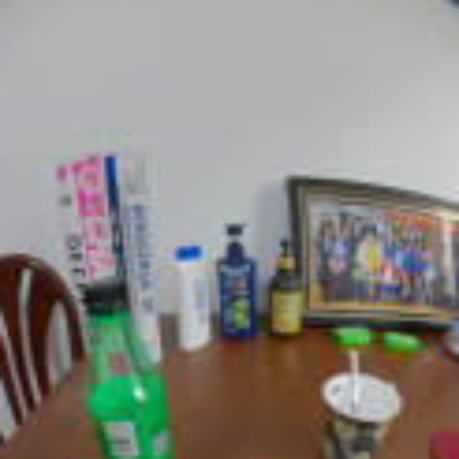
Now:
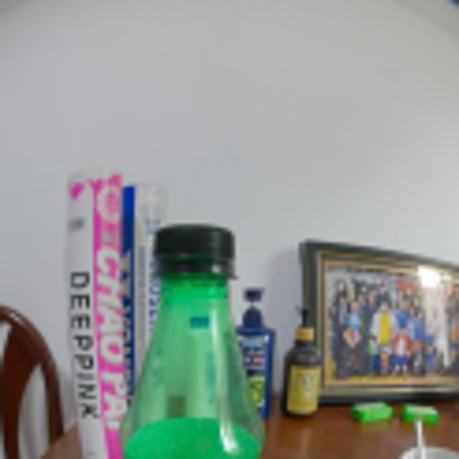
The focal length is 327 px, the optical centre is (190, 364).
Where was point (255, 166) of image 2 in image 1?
[240, 108]
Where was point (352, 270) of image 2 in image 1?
[338, 202]
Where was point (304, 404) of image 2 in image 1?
[286, 326]
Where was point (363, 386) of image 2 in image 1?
[349, 310]
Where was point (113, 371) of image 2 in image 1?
hidden
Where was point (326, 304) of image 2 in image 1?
[311, 233]
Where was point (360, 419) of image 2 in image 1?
[339, 342]
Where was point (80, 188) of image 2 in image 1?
[64, 172]
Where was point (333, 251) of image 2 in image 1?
[316, 187]
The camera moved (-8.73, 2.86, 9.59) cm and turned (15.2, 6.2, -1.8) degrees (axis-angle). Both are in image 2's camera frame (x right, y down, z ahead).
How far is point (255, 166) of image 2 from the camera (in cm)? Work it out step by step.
Match in image 1: (240, 108)
Lens distortion: too large to triangulate
Estimated depth ≈ 64.5 cm
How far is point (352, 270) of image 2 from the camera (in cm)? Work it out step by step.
Match in image 1: (338, 202)
Lens distortion: too large to triangulate
Estimated depth ≈ 64.4 cm
